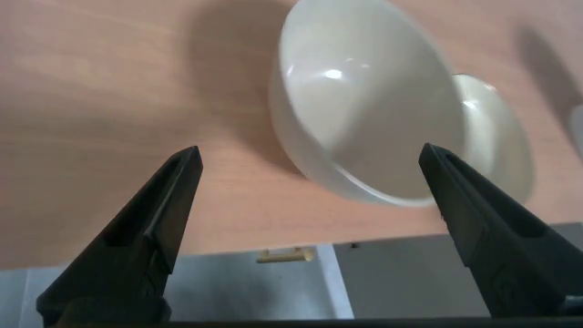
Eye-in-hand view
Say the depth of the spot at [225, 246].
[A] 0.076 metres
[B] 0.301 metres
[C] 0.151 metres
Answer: C
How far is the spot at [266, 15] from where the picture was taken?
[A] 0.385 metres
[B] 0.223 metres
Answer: B
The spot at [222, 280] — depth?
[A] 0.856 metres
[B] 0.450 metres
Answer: A
